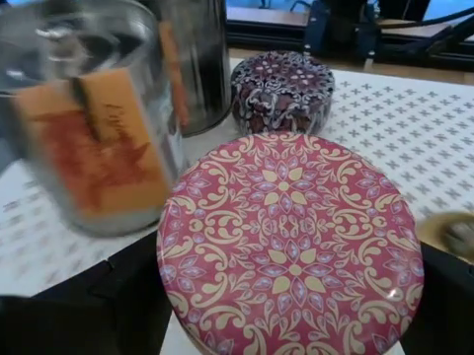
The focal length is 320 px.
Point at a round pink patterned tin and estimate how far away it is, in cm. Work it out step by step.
Location: (291, 237)
Edges: (157, 243), (419, 243)
Size in pixels = 419 - 157 = 262 px
Actual size ≈ 5.9 cm
Distance = focal length × actual size / size in pixels = 320 × 5.9 / 262 = 7.2 cm
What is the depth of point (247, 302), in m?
0.063
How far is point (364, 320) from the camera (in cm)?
6.2
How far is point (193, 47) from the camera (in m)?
0.179
